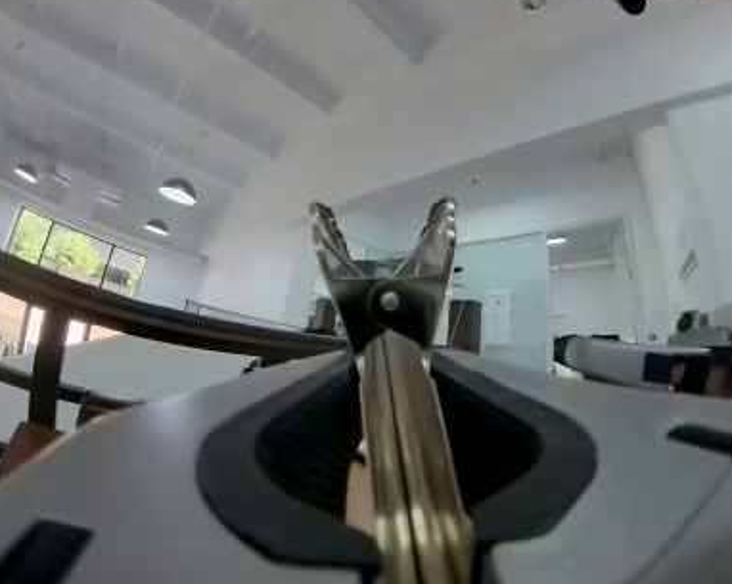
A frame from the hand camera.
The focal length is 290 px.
- depth to pixel (472, 263): 392cm.
- pixel (368, 117) observed depth: 276cm.
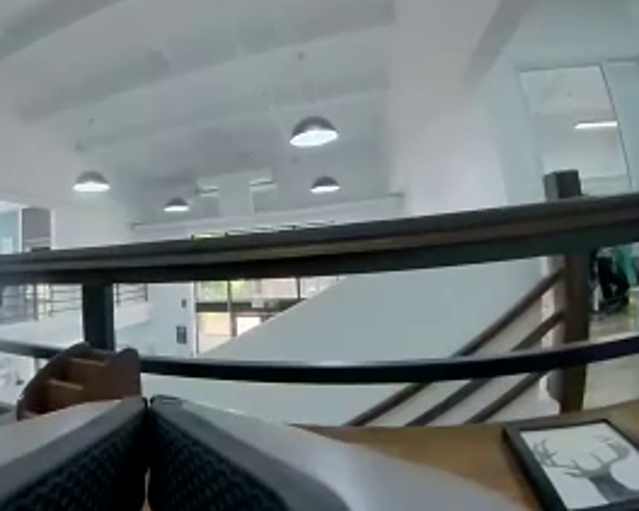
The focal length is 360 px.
- depth to pixel (180, 124): 557cm.
- pixel (279, 330) observed depth: 220cm.
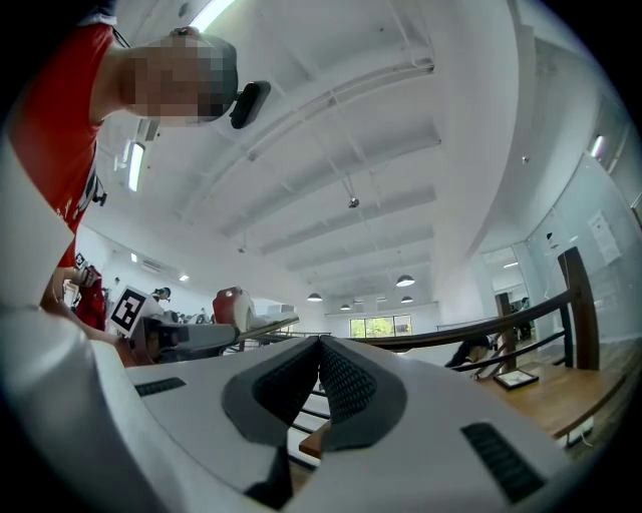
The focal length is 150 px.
- depth to pixel (186, 228): 359cm.
- pixel (333, 261) observed depth: 557cm.
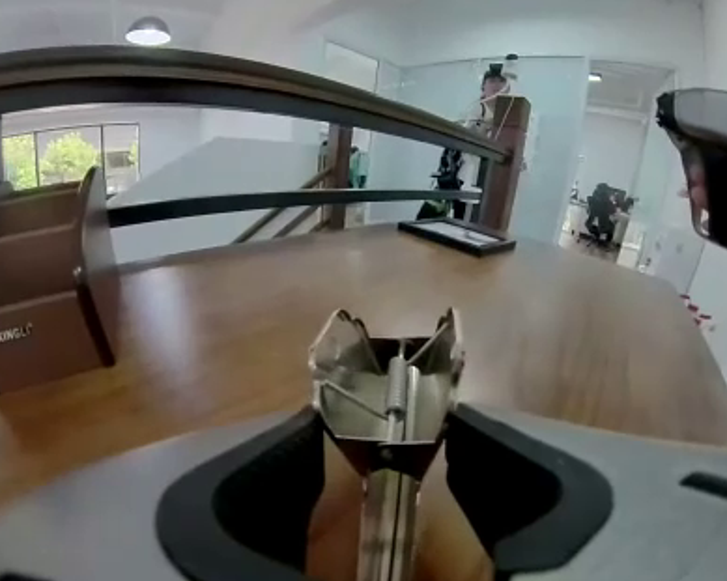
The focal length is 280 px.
- depth to pixel (243, 305): 27cm.
- pixel (399, 60) observed depth: 339cm.
